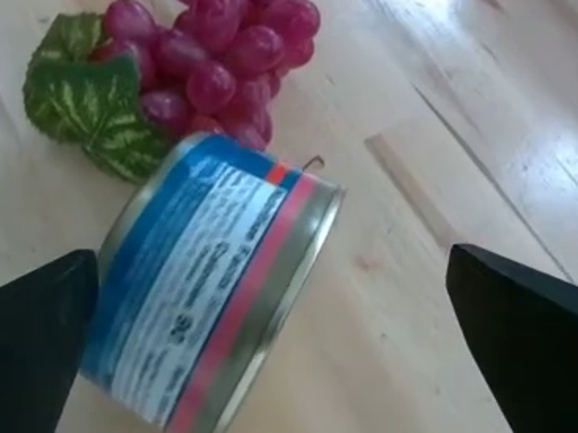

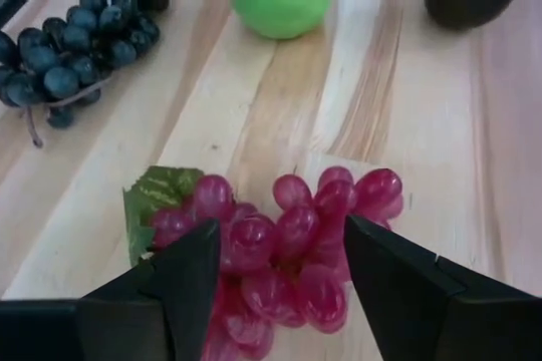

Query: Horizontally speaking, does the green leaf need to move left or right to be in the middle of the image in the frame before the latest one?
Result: right
